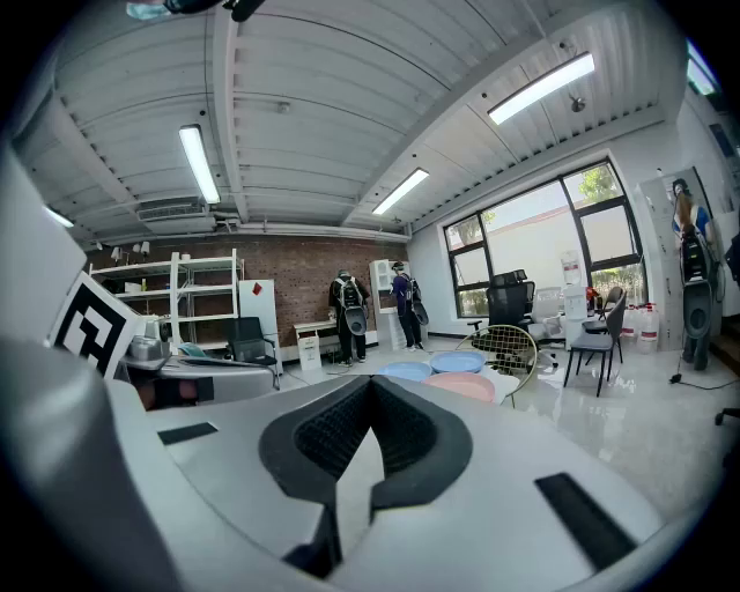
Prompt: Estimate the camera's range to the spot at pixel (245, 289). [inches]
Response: ~89.0 inches.

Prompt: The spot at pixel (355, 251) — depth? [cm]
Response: ~391.4 centimeters.

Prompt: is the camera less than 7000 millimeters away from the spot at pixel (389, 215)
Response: Yes.

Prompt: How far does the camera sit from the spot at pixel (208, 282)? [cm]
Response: ~242.6 centimeters.

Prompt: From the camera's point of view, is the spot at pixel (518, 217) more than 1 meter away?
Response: Yes.

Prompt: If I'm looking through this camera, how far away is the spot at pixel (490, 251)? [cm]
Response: ~296.6 centimeters.

